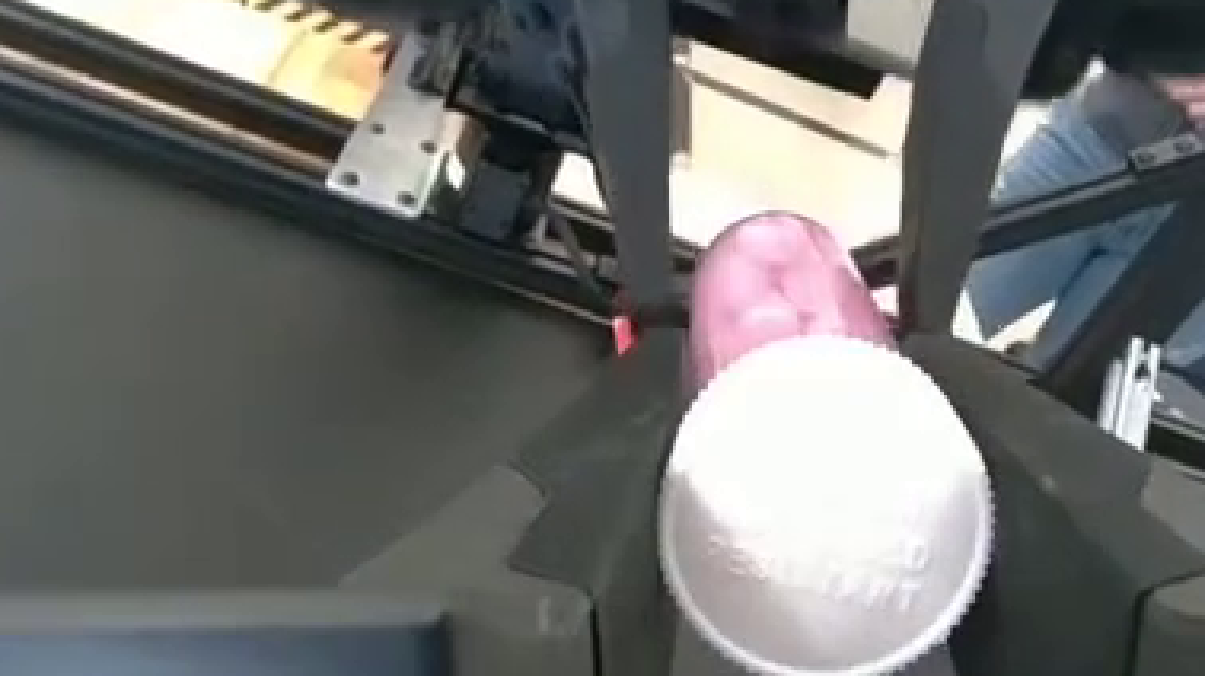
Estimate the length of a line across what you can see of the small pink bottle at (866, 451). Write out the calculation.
Physical span ~ 2.3 cm
Opposite edges: (674, 451), (977, 451)
Span in the image = 977 - 674 = 303 px
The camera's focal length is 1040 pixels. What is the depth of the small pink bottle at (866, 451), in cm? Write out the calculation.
Depth = focal length * physical span / span in the image = 1040 * 2.3 / 303 = 7.9 cm
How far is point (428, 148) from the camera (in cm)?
57.0
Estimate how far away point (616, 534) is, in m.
0.065
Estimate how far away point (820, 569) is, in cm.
7.5
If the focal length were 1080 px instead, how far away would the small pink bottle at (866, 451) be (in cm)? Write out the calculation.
Depth = focal length * physical span / span in the image = 1080 * 2.3 / 303 = 8.2 cm
